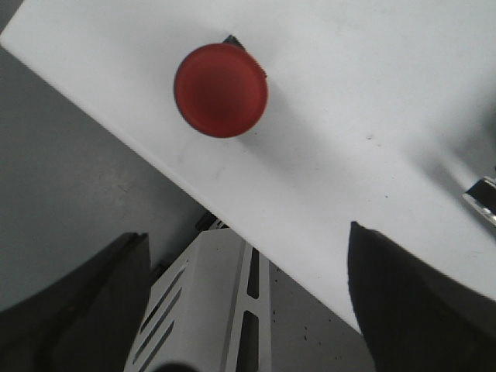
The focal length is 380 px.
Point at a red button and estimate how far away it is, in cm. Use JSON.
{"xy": [221, 93], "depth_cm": 15.6}
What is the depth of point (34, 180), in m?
1.093
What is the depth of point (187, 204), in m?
1.131
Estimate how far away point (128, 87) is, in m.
0.226
